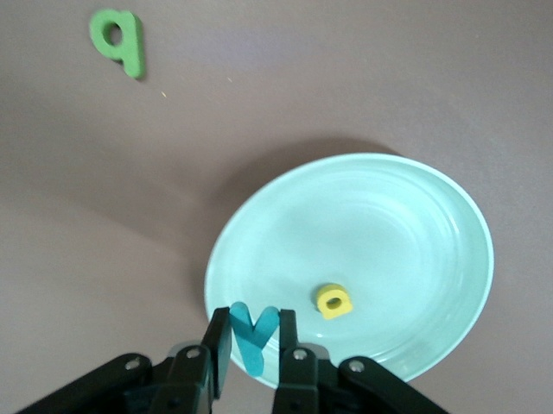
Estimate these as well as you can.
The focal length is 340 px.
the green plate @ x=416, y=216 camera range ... 23.0 cm
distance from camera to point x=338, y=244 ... 23.7 cm
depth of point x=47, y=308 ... 24.5 cm
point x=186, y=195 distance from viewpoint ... 22.1 cm
